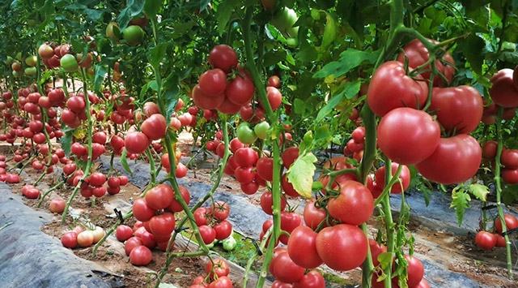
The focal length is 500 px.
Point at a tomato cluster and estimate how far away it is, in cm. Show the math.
Position in the image: (419, 126)
Edges: (388, 62), (466, 179)
Size in pixels = √((466 − 388)² + (179 − 62)²) = 141 px
Real size ≈ 17.4 cm
Distance from the camera = focal length × real size / size in pixels = 500 × 17.4 / 141 = 61.7 cm
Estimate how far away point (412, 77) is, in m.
0.626
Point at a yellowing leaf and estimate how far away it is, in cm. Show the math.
Position in the image: (303, 174)
Edges: (300, 194), (305, 153)
Size in pixels = √((305 − 300)² + (194 − 153)²) = 41 px
Real size ≈ 6.9 cm
Distance from the camera = focal length × real size / size in pixels = 500 × 6.9 / 41 = 84.1 cm
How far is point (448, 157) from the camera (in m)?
0.609
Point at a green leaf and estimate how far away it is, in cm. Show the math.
Position in the image: (347, 62)
Edges: (313, 75), (378, 50)
Size in pixels = √((378 − 313)² + (75 − 50)²) = 70 px
Real size ≈ 10.2 cm
Distance from the camera = focal length × real size / size in pixels = 500 × 10.2 / 70 = 72.9 cm
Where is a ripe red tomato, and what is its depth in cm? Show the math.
Position in the image: (452, 161)
Edges: (422, 175), (479, 147)
Size in pixels = √((479 − 422)² + (175 − 147)²) = 64 px
Real size ≈ 7.8 cm
Distance from the camera = focal length × real size / size in pixels = 500 × 7.8 / 64 = 60.9 cm
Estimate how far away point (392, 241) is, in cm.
93.0
